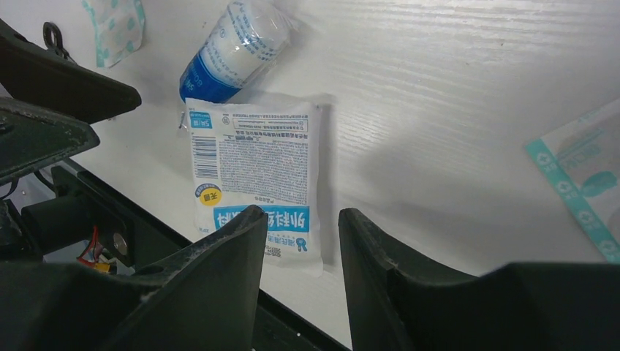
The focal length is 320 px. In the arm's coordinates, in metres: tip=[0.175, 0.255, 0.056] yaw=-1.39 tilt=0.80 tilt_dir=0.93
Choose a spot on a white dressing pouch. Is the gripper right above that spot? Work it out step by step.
White dressing pouch: pixel (254, 140)
Where the gripper would land: (349, 185)
Error right in the image ~ -0.053 m
Error up in the image ~ 0.024 m
Image right, in the arm's axes = (cos(yaw), sin(yaw)) = (cos(-1.39), sin(-1.39)) = (0.180, -0.984)
Image up, in the arm's axes = (-sin(yaw), cos(yaw)) = (0.984, 0.180)
Move = error right * image right + error up * image up = -0.053 * (0.180, -0.984) + 0.024 * (0.984, 0.180) = (0.014, 0.056) m
Target = tip + move = (0.175, 0.255) + (0.014, 0.056) = (0.189, 0.311) m
Distance to move = sqrt(0.014**2 + 0.056**2) = 0.058 m
Lined up (within 0.02 m)? 0.058 >= 0.02, so no
